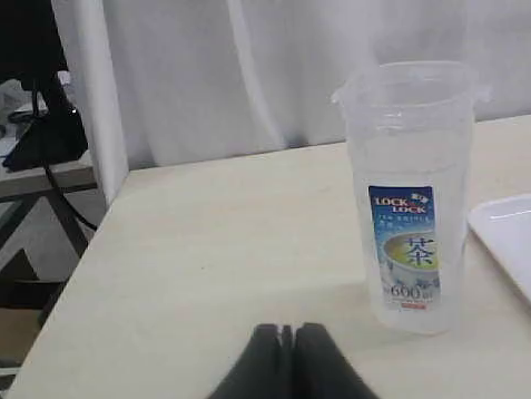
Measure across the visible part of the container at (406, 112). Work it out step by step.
Actual size: about 17.8 cm
Opposite edges: (404, 62), (404, 329)
Size in pixels = 329 - 62 = 267 px
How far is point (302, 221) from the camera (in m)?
0.530
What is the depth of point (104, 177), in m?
0.629
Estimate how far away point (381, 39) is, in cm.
61.4
